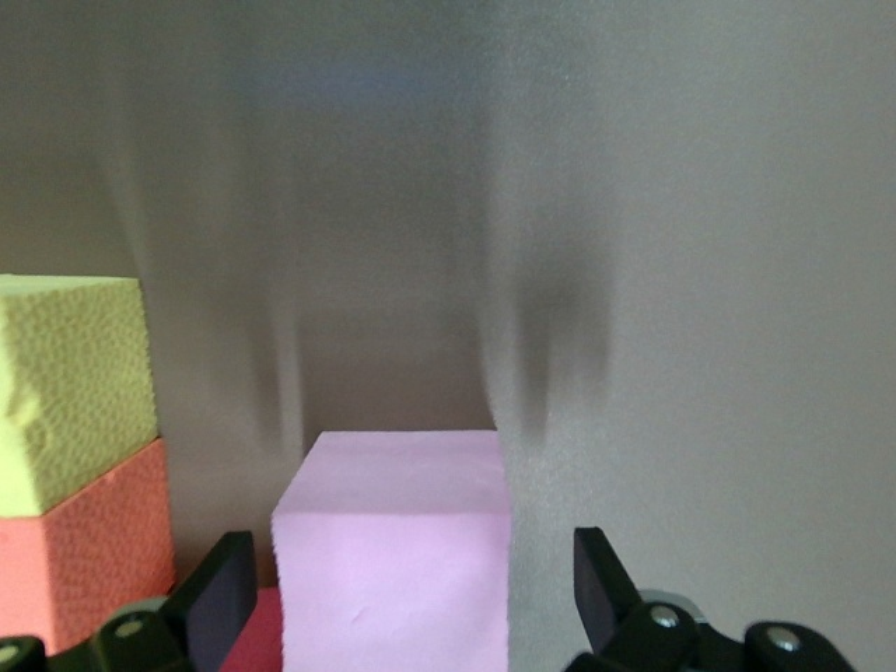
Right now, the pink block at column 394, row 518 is 0.035 m from the gripper tips.
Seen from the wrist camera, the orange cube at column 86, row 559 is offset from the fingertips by 0.097 m left.
